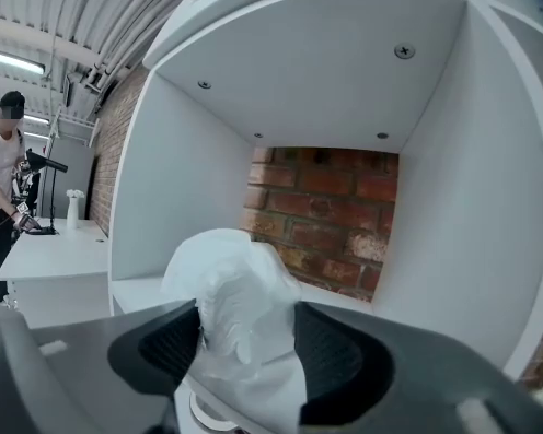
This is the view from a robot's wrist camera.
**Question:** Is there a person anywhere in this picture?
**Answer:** Yes, at the left edge.

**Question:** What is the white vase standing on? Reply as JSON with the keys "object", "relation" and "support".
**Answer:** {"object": "white vase", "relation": "on", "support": "white table"}

**Question:** How much more distant than the shelf at 165,196 is the rough red brick wall at 322,207? Answer in a sentence.
**Answer:** Along the optical axis, the rough red brick wall at 322,207 is offset behind the shelf at 165,196 by 0.179 m.

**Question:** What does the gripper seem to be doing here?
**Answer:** It seems to be picking up or placing a crumpled, translucent white item at a white shelf.

**Question:** distance camera the spot at 235,311
Answer in a sentence.
**Answer:** From the viewpoint of this photo, the spot at 235,311 is 0.085 m away.

